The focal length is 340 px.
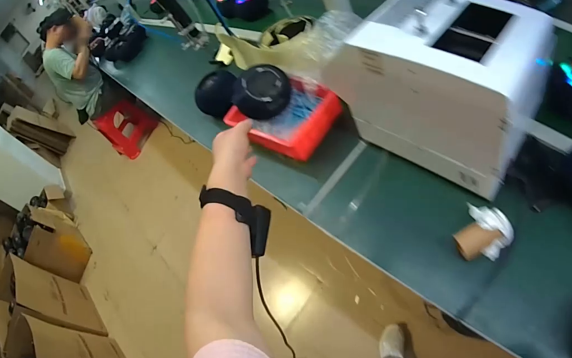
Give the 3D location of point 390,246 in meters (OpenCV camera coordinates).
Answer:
(0.180, 0.117, 0.568)

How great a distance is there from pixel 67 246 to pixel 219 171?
2358mm

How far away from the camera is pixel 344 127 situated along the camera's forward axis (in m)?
0.748

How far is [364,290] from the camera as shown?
1265 mm

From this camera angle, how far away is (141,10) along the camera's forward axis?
91.73 inches

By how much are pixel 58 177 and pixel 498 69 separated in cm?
354.9

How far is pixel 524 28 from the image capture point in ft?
1.155

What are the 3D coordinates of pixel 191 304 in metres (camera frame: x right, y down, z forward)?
(-0.103, 0.124, 0.328)

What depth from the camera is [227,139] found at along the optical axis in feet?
1.559

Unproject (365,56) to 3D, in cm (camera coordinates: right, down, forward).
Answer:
(10.6, -17.7, 45.8)

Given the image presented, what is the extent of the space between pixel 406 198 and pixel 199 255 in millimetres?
384

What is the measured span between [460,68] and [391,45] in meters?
0.103

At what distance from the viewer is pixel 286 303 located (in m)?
1.415

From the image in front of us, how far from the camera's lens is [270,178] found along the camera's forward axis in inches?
29.33

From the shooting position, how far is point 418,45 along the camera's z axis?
1.338 ft

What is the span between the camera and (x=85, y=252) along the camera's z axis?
2.224 meters
